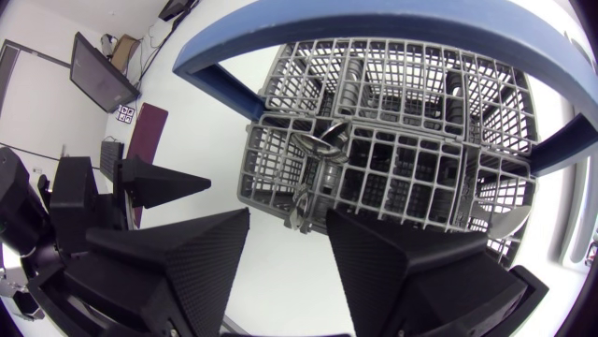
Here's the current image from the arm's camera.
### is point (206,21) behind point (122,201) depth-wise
yes

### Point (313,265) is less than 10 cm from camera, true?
no

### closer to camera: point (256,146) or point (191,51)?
point (191,51)

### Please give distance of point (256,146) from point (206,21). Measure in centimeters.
56.8

